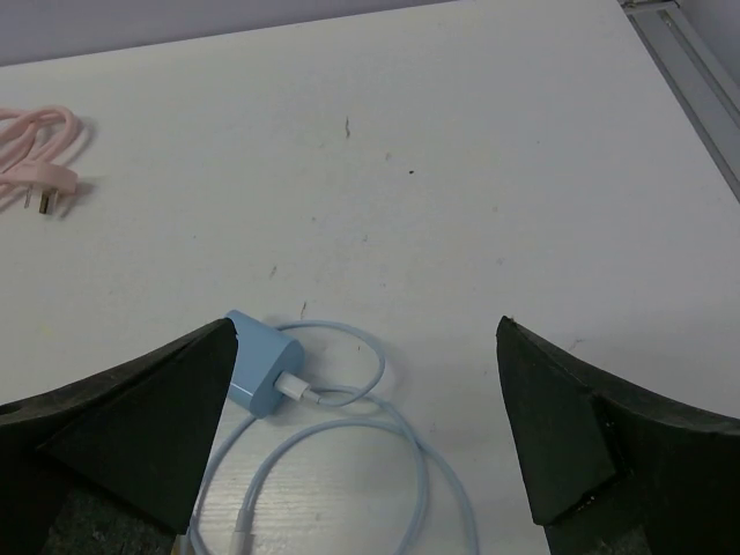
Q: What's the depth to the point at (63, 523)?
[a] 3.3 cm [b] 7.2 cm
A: b
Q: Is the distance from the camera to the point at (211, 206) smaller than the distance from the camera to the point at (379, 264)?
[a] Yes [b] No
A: b
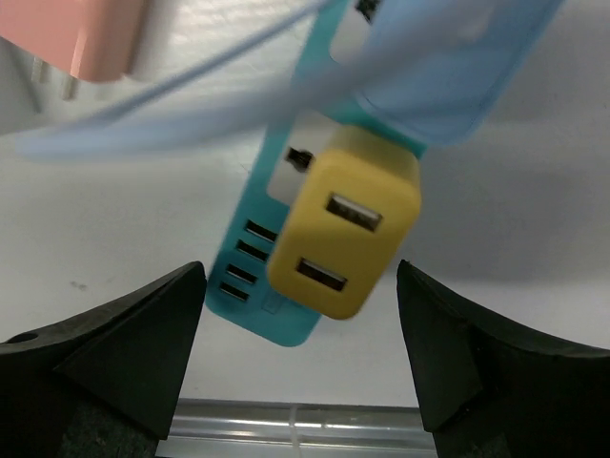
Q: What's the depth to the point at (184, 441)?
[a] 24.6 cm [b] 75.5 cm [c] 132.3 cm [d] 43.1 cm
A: a
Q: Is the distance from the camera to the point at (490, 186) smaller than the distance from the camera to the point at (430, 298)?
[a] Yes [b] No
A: b
